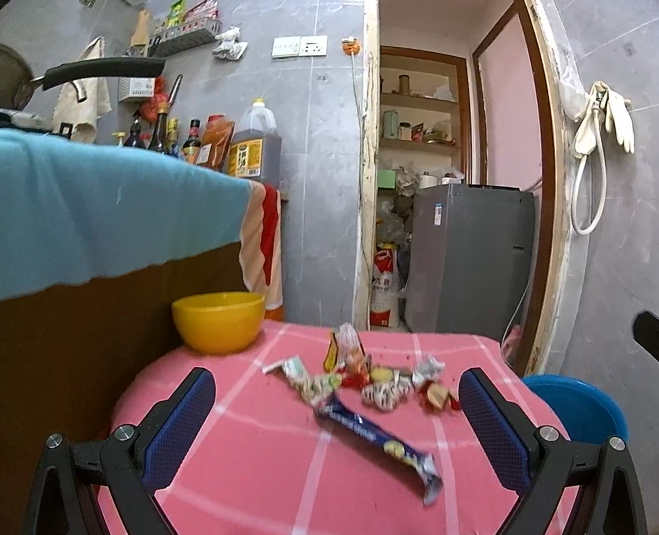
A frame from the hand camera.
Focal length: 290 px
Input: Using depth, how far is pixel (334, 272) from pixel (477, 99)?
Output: 71.0 inches
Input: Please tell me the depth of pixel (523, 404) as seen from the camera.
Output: 9.2 inches
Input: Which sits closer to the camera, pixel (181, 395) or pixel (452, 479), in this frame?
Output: pixel (181, 395)
